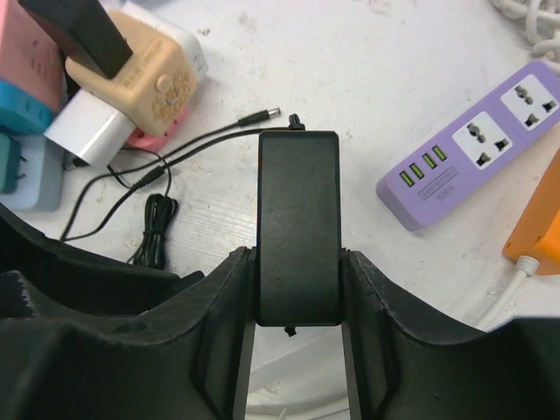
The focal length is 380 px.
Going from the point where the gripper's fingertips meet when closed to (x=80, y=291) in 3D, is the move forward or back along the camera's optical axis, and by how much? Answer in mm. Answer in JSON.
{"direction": "forward", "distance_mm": 36}

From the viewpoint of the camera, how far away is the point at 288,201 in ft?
0.445

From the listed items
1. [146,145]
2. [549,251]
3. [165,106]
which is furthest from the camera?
[146,145]

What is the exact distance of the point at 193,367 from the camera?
0.209 ft

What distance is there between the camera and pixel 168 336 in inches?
2.57

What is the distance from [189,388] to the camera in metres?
0.062

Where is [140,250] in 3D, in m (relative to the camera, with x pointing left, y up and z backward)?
(0.102, -0.030, -0.287)

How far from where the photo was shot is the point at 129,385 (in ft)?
0.158

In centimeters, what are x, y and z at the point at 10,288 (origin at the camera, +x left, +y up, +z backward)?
(7.7, -2.2, -11.3)

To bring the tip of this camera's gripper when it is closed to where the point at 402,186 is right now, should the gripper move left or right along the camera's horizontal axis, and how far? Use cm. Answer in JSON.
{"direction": "right", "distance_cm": 8.1}

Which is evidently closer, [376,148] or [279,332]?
[279,332]

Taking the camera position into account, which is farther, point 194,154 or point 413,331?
point 194,154

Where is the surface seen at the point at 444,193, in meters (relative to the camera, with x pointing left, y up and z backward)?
(-0.117, 0.012, -0.264)

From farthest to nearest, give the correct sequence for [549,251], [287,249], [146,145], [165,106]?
1. [146,145]
2. [165,106]
3. [549,251]
4. [287,249]

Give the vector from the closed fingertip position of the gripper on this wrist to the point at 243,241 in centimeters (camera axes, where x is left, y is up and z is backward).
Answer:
(3.5, -0.7, -14.6)

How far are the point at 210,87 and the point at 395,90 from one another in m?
0.159

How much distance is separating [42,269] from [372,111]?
25.7cm

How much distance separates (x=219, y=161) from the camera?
0.312 m

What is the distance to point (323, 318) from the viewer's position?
12.7cm

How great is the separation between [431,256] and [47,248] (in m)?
0.247

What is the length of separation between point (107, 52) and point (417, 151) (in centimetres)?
21.3

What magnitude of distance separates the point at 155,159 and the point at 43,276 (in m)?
0.159

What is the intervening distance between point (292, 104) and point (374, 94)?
0.070 m

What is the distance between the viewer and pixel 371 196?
0.299m

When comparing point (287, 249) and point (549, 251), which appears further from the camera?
point (549, 251)

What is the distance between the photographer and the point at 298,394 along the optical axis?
26.8 cm

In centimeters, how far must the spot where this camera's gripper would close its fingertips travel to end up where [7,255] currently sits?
11.3
